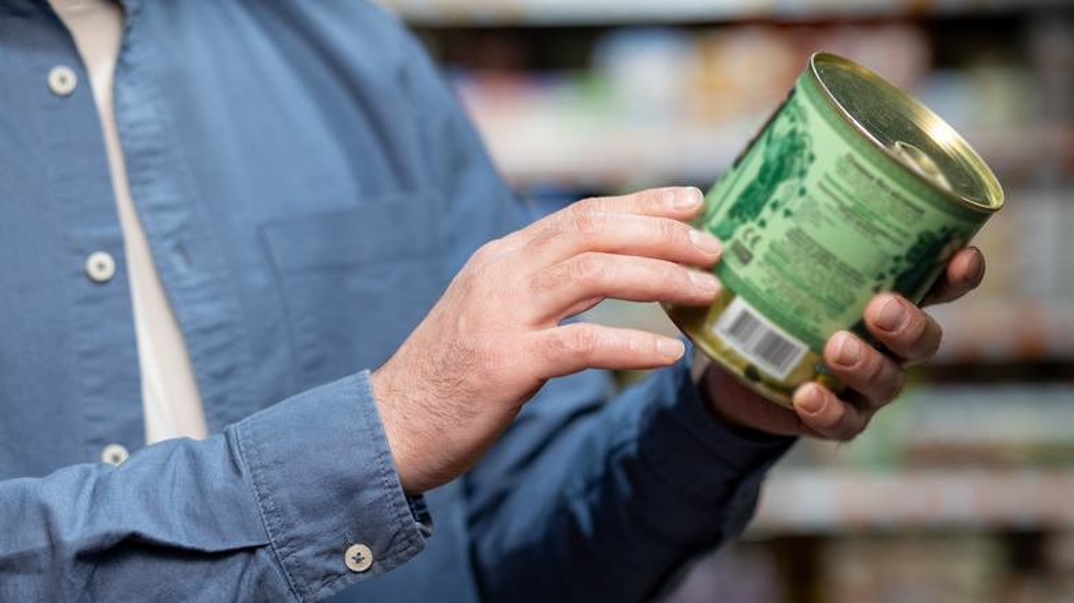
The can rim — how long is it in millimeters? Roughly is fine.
Best guess, 84 mm.

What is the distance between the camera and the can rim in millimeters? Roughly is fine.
About 635 mm.

